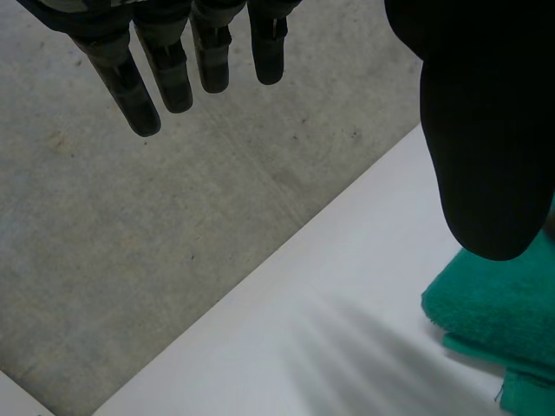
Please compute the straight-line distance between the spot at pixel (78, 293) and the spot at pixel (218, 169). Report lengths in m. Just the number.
0.337
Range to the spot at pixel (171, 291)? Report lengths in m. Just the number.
0.647
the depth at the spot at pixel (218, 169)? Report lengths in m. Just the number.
0.657
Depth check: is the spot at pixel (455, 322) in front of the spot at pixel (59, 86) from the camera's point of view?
yes
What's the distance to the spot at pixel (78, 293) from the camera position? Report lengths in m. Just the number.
0.604
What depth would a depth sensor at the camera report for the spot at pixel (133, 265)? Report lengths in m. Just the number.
0.626
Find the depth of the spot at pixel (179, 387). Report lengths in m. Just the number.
0.465
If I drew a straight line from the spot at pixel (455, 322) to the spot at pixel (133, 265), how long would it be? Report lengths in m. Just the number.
0.559
